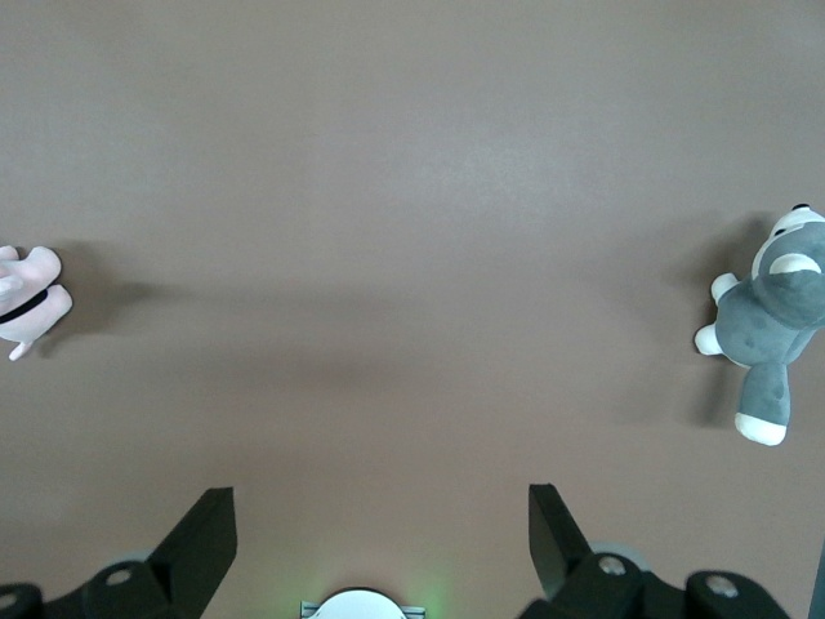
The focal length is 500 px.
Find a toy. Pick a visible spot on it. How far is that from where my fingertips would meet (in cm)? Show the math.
Where the fingertips would meet: pixel (382, 493), depth ≈ 16.4 cm
Toy: pixel (32, 303), depth ≈ 60.3 cm
Forward = object depth − fingertip depth = 60.3 − 16.4 = 43.9 cm
Right of the fingertips ≈ -45.7 cm
Down from the fingertips ≈ -6.9 cm
Total distance = √(forward² + right² + down²) = √(43.9² + (-45.7)² + (-6.9)²) = 63.7 cm
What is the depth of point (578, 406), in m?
0.69
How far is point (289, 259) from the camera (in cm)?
65.0
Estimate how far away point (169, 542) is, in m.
0.12
